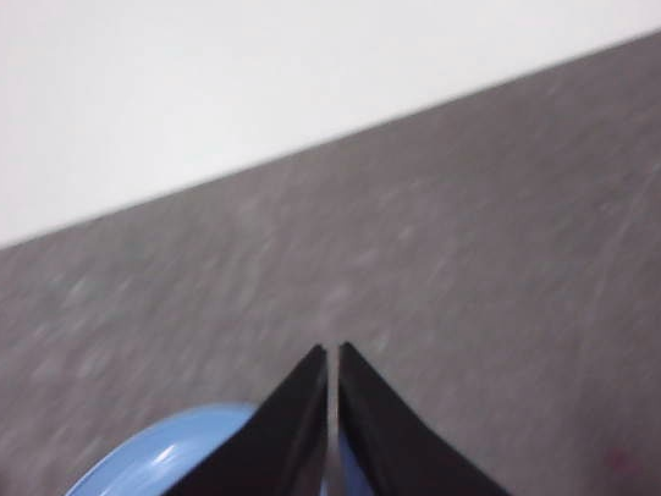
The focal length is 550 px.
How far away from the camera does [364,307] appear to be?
0.442 metres

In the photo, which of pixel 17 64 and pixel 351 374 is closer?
pixel 351 374

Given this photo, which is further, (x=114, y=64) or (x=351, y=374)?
(x=114, y=64)

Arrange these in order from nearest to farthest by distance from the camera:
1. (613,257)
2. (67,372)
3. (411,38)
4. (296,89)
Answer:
(613,257) < (67,372) < (411,38) < (296,89)

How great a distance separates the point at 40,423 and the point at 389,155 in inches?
17.43

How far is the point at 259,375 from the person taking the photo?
425mm

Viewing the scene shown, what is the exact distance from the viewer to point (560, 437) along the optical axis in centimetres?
29.9

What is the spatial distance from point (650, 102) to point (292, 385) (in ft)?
1.833

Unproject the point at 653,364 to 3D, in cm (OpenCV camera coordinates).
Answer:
(18.1, 6.5, 31.3)

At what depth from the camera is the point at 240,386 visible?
1.385 feet

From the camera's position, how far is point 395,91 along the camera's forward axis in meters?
0.698

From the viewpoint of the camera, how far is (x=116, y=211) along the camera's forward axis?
2.718ft

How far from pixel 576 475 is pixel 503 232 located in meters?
0.216

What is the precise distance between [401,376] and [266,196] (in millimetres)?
367

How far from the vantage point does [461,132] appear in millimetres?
627

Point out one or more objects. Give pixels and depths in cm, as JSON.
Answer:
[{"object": "blue plate", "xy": [161, 472], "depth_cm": 37.0}]

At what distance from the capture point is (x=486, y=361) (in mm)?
357

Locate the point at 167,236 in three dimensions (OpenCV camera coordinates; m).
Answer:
(-0.203, -0.015, 0.689)
